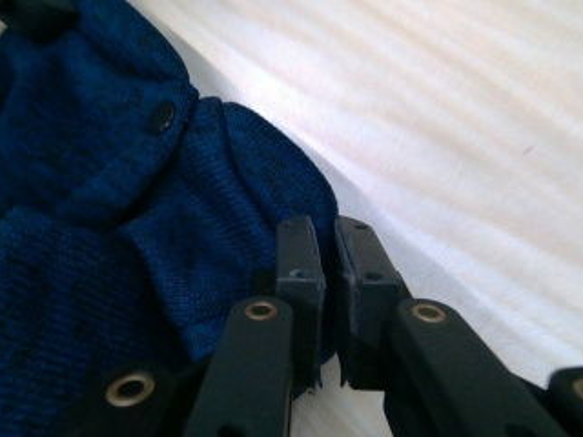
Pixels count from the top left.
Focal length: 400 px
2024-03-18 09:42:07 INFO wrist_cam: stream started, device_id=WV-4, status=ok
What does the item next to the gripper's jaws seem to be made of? It seems to be made of a soft knitted fabric.
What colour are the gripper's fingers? The gripper's fingers are black.
How far does the knit located at x=197, y=228 lie from the point of view of this shot? A rough figure will do. Roughly 4 in.
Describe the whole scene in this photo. A dark blue knitted item with a dark round button or snap lies bunched up on a pale surface with a light wood-like grain. A black two-fingered gripper reaches in from the bottom, with its jaws at the edge of the fabric. Another dark object is partly visible at the top left.
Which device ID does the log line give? WV-4
What distance separates point x=312, y=119 from the knit located at x=197, y=228? A rough figure will do. That's roughly 3 in.
